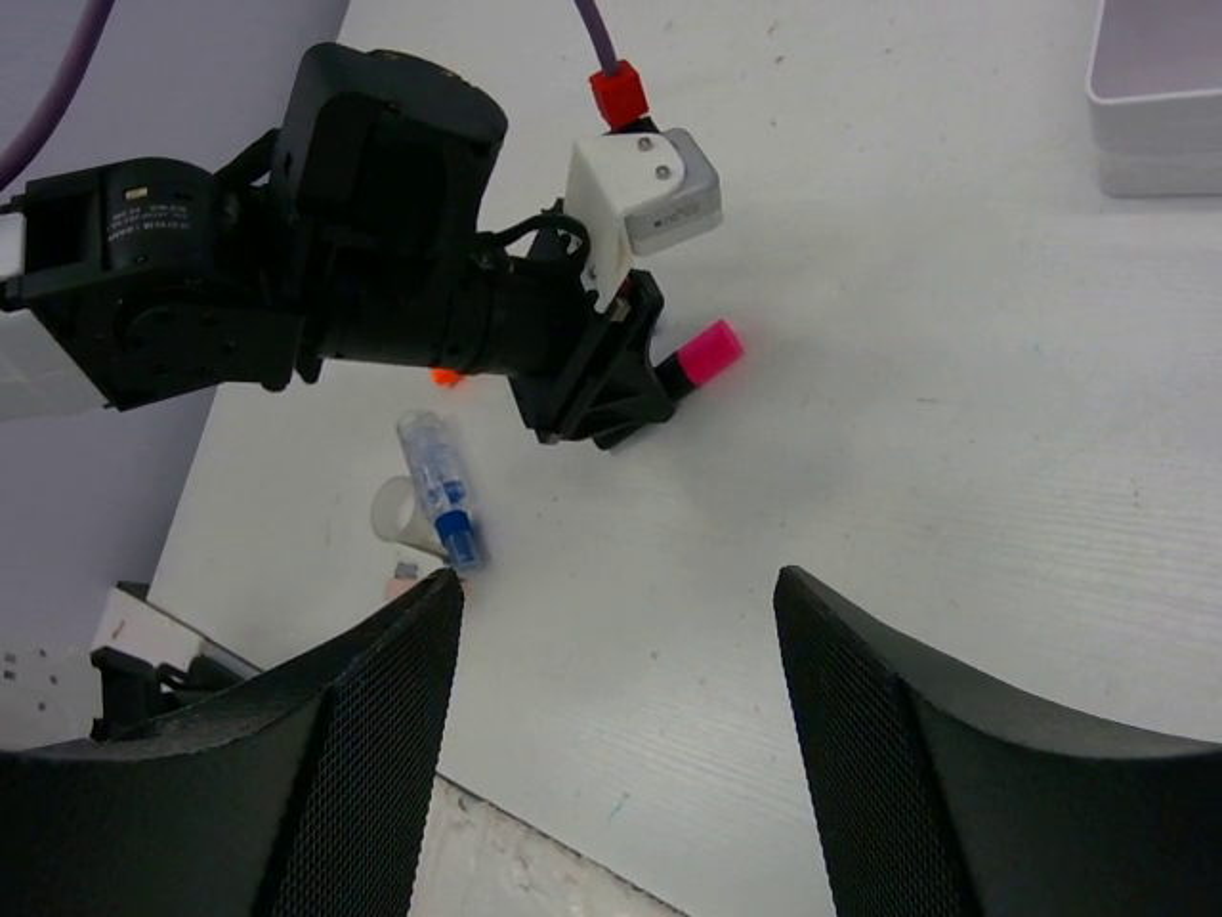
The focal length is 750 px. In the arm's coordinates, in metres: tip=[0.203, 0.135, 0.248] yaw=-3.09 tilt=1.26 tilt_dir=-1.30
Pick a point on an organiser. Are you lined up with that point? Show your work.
Organiser: pixel (1156, 96)
Going straight down, the gripper lands at: (922, 644)
Offset right in the image ~ 0.124 m
Offset up in the image ~ 0.189 m
Image right, in the arm's axes = (cos(yaw), sin(yaw)) = (cos(-3.09), sin(-3.09)) = (-0.999, -0.052)
Image up, in the arm's axes = (-sin(yaw), cos(yaw)) = (0.052, -0.999)
Move = offset right * image right + offset up * image up = 0.124 * (-0.999, -0.052) + 0.189 * (0.052, -0.999) = (-0.114, -0.195) m
New position = tip + move = (0.203, 0.135) + (-0.114, -0.195) = (0.089, -0.060) m
Length of the move = sqrt((-0.114)**2 + (-0.195)**2) = 0.226 m
Lined up (within 0.02 m)? 0.226 >= 0.02, so no
